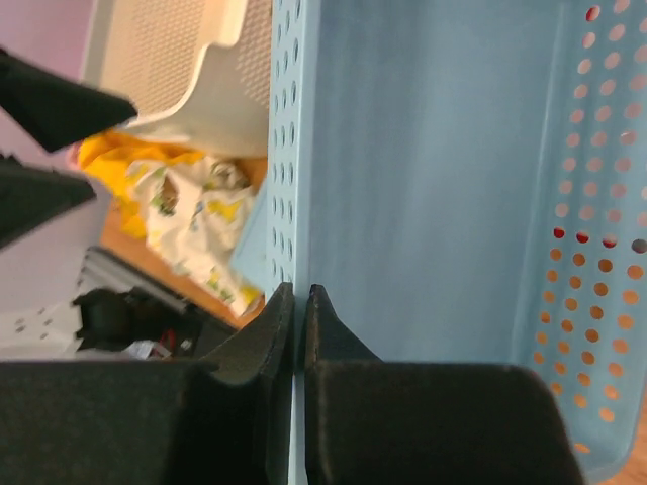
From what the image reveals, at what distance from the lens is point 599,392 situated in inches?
9.73

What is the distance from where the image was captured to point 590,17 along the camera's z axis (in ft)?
0.786

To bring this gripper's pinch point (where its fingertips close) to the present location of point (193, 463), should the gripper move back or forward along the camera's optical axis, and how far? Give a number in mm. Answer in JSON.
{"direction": "back", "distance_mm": 112}

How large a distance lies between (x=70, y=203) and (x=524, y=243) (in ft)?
0.915

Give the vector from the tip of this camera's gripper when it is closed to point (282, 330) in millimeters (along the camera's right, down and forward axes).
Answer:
(-3, 3, -53)

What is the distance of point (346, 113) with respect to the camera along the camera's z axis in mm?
215

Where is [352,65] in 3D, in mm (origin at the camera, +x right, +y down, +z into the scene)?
(17, -95, 213)

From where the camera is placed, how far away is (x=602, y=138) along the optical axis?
0.242 meters

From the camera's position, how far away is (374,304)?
23.6 cm

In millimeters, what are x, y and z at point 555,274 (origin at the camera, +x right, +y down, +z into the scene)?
(159, 23, 264)

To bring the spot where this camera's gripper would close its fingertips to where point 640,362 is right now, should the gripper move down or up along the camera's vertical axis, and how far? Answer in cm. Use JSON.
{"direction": "down", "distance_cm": 5.2}

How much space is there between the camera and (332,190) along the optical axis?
0.214m

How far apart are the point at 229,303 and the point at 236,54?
1.070 feet

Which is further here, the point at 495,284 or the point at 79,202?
the point at 495,284

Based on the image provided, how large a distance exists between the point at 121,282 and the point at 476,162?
72.3 cm

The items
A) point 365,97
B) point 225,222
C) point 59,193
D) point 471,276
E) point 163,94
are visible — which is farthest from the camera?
point 163,94

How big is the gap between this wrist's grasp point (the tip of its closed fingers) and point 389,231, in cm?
10.1

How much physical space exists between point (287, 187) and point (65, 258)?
859 millimetres

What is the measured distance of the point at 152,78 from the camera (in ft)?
2.024

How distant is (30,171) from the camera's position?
0.185 metres

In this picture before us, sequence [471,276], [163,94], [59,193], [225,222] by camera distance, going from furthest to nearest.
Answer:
[163,94], [225,222], [471,276], [59,193]

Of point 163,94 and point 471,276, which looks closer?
point 471,276

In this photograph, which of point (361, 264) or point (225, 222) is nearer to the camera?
point (361, 264)

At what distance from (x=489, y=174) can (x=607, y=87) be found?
8.6cm

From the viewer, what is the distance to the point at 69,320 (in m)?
0.536

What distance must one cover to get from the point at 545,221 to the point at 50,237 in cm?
87.5

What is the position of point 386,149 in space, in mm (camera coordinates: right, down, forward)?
(38, -53, 229)
